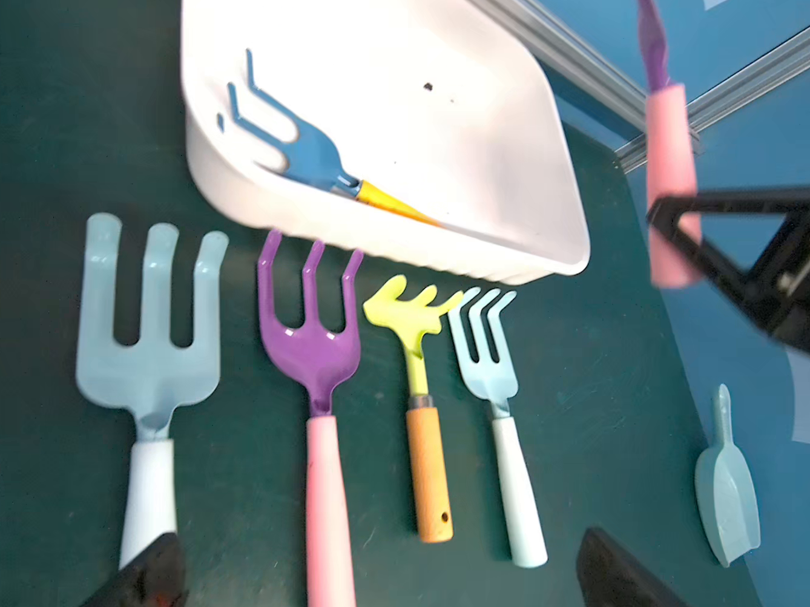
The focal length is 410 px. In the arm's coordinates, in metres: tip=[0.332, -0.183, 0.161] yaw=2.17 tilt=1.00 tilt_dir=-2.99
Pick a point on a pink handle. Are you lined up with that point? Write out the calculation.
Pink handle: pixel (330, 551)
Going straight down, the gripper lands at: (220, 499)
Offset right in the image ≈ 0.054 m
Offset up in the image ≈ -0.024 m
Image right, in the arm's axes = (cos(yaw), sin(yaw)) = (cos(2.17), sin(2.17)) = (-0.564, 0.826)
Image up, in the arm's axes = (-sin(yaw), cos(yaw)) = (-0.826, -0.564)
Move = offset right * image right + offset up * image up = 0.054 * (-0.564, 0.826) + (-0.024) * (-0.826, -0.564) = (-0.011, 0.058) m
Target = tip + move = (0.332, -0.183) + (-0.011, 0.058) = (0.321, -0.125) m
Distance to move = sqrt((-0.011)^2 + 0.058^2) = 0.059 m
Lined up (within 0.02 m)? 0.059 >= 0.02, so no
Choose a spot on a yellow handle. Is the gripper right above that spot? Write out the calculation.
Yellow handle: pixel (431, 490)
Going straight down, the gripper lands at: (220, 499)
Offset right in the image ≈ 0.125 m
Offset up in the image ≈ 0.002 m
Image right, in the arm's axes = (cos(yaw), sin(yaw)) = (cos(2.17), sin(2.17)) = (-0.564, 0.826)
Image up, in the arm's axes = (-sin(yaw), cos(yaw)) = (-0.826, -0.564)
Move = offset right * image right + offset up * image up = 0.125 * (-0.564, 0.826) + 0.002 * (-0.826, -0.564) = (-0.072, 0.102) m
Target = tip + move = (0.332, -0.183) + (-0.072, 0.102) = (0.260, -0.081) m
Distance to move = sqrt((-0.072)^2 + 0.102^2) = 0.125 m
Lined up (within 0.02 m)? 0.125 >= 0.02, so no
